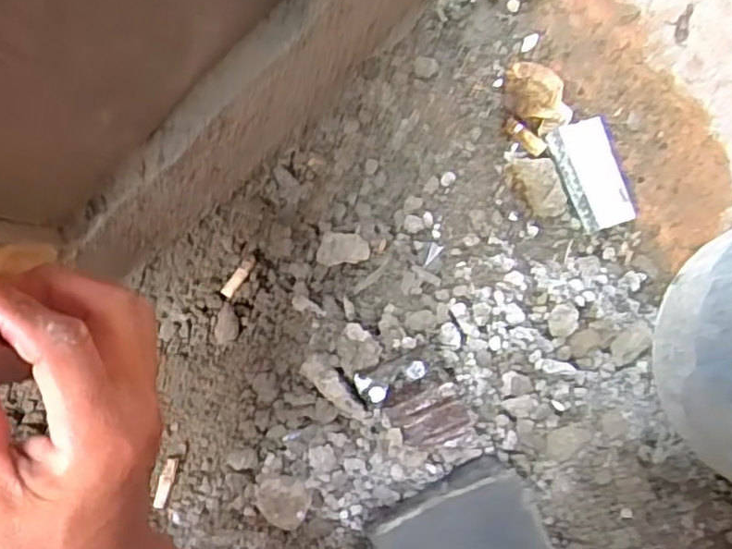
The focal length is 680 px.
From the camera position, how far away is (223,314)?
425mm

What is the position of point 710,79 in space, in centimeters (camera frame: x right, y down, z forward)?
(21.5, -12.2, 46.3)

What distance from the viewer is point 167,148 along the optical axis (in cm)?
34.2

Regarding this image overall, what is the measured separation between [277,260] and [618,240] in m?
0.22

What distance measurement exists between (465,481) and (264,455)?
11.9 cm

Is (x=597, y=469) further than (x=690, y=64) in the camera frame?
No

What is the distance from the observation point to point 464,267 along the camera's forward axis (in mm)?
430

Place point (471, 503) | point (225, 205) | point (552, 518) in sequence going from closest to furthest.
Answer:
point (471, 503) < point (552, 518) < point (225, 205)

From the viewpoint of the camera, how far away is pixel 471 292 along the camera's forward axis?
422 millimetres

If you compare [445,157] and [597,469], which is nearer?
[597,469]

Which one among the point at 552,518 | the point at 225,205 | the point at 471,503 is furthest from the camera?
the point at 225,205

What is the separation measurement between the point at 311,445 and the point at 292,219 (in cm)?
14.7

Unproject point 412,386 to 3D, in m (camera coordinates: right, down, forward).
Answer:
(0.026, 0.065, 0.391)

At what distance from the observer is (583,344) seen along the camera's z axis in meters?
0.42

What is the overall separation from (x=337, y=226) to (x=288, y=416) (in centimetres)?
12.8

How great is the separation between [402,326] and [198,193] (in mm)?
146

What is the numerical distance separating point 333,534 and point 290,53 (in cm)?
26.8

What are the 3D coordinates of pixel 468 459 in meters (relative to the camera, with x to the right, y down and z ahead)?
(0.060, 0.110, 0.403)

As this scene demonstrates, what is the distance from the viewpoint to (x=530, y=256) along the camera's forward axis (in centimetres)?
44.5

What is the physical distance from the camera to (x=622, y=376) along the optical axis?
434 mm

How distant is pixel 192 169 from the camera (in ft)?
1.23

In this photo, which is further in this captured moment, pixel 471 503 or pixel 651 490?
pixel 651 490

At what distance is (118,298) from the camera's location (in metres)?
0.24
